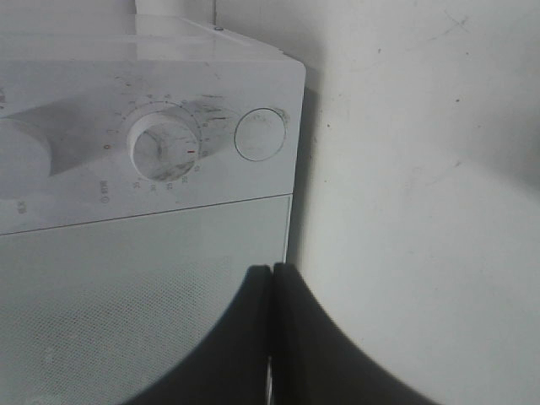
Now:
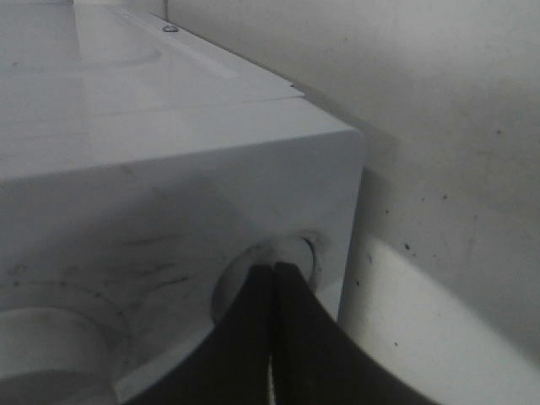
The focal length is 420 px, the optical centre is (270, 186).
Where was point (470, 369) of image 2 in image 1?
[350, 174]
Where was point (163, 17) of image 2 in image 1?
[213, 23]
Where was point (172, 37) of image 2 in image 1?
[219, 32]
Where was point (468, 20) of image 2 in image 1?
[344, 15]
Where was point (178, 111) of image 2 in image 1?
[224, 53]
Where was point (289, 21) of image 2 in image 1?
[282, 21]
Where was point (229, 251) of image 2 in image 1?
[243, 110]
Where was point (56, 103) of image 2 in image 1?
[174, 48]
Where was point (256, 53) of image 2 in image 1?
[266, 41]
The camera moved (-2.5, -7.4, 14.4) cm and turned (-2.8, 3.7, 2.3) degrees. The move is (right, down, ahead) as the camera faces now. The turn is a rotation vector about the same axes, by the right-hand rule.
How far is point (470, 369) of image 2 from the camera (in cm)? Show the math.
Same point in image 1: (350, 174)
Lens distortion: small
Without the rotation = (350, 174) rotated by (2.8, -3.7, -2.3) degrees = (321, 151)
Parallax in y = 151 - 369 = -218 px
Pixels from centre = 151 - 186 = -35 px
Depth = (focal length · move down - pixels from centre · move ahead) / parallax = (420 · (-7.4) - (-35) · 14.4) / (-218) = (-3108 - (-504)) / (-218) = -2604 / (-218) = 11.9 cm
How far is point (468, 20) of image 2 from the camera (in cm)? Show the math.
Same point in image 1: (344, 15)
Lens distortion: small
Without the rotation = (344, 15) rotated by (2.8, -3.7, -2.3) degrees = (310, -10)
Parallax in x = 310 - 468 = -158 px
Pixels from centre = 310 - 270 = 40 px
Depth = (focal length · move right - pixels from centre · move ahead) / parallax = (420 · (-2.5) - 40 · 14.4) / (-158) = (-1050 - 576) / (-158) = -1626 / (-158) = 10.3 cm
